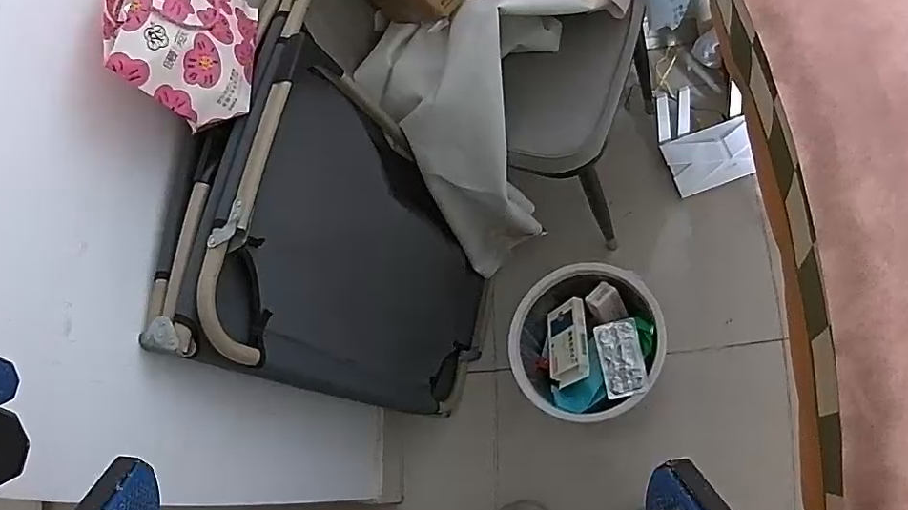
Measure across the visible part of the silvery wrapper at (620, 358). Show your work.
Actual size: about 10.9 cm
Edge pixels: (612, 322), (630, 395)
Size in pixels = sqrt((630 - 612)^2 + (395 - 322)^2) = 75 px
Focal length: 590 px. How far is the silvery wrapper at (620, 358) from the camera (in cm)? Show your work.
Distance = focal length * actual size / size in pixels = 590 * 10.9 / 75 = 85.7 cm
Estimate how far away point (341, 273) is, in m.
0.82
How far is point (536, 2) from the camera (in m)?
0.71
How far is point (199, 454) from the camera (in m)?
0.70
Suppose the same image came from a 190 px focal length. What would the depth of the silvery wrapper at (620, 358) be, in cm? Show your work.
Distance = focal length * actual size / size in pixels = 190 * 10.9 / 75 = 27.6 cm
